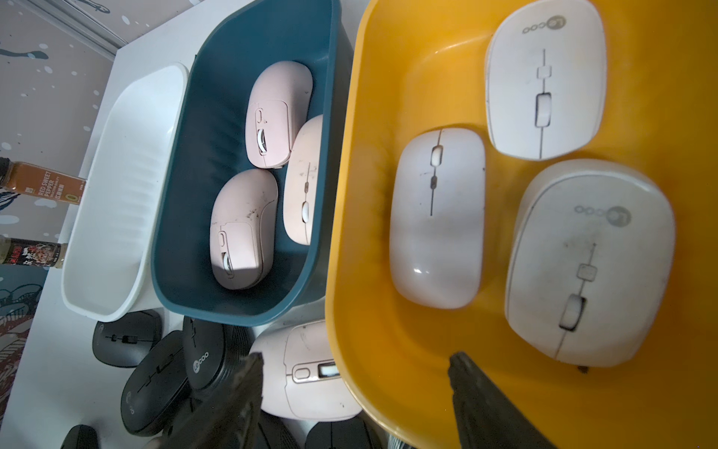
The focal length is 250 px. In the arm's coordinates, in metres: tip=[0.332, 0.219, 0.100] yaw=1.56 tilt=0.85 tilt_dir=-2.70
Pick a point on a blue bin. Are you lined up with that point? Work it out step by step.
Blue bin: at (275, 30)
Going straight down, the gripper lands at: (412, 338)
Error right in the image: about -0.099 m
Error up in the image: about 0.239 m
Image right, in the arm's axes = (cos(yaw), sin(yaw)) = (cos(1.56), sin(1.56)) = (0.011, 1.000)
Image up, in the arm's axes = (-sin(yaw), cos(yaw)) = (-1.000, 0.011)
Move = error right * image right + error up * image up = -0.099 * (0.011, 1.000) + 0.239 * (-1.000, 0.011) = (-0.240, -0.096) m
New position = tip + move = (0.332, 0.219) + (-0.240, -0.096) = (0.092, 0.123) m
Distance to move = sqrt((-0.240)^2 + (-0.096)^2) = 0.258 m
Lined up (within 0.02 m)? 0.258 >= 0.02, so no
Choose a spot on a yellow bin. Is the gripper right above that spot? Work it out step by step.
Yellow bin: at (647, 403)
Going straight down, the gripper lands at: (412, 338)
Error right in the image: about 0.103 m
Error up in the image: about -0.018 m
Image right, in the arm's axes = (cos(yaw), sin(yaw)) = (cos(1.56), sin(1.56)) = (0.011, 1.000)
Image up, in the arm's axes = (-sin(yaw), cos(yaw)) = (-1.000, 0.011)
Move = error right * image right + error up * image up = 0.103 * (0.011, 1.000) + (-0.018) * (-1.000, 0.011) = (0.019, 0.103) m
New position = tip + move = (0.332, 0.219) + (0.019, 0.103) = (0.351, 0.322) m
Distance to move = sqrt(0.019^2 + 0.103^2) = 0.105 m
Lined up (within 0.02 m)? 0.105 >= 0.02, so no
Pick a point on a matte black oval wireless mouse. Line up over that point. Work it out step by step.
Matte black oval wireless mouse: at (215, 343)
Going straight down, the gripper lands at: (412, 338)
Error right in the image: about -0.161 m
Error up in the image: about -0.012 m
Image right, in the arm's axes = (cos(yaw), sin(yaw)) = (cos(1.56), sin(1.56)) = (0.011, 1.000)
Image up, in the arm's axes = (-sin(yaw), cos(yaw)) = (-1.000, 0.011)
Move = error right * image right + error up * image up = -0.161 * (0.011, 1.000) + (-0.012) * (-1.000, 0.011) = (0.010, -0.161) m
New position = tip + move = (0.332, 0.219) + (0.010, -0.161) = (0.342, 0.058) m
Distance to move = sqrt(0.010^2 + (-0.161)^2) = 0.161 m
Lined up already (within 0.02 m)? 0.161 >= 0.02, so no
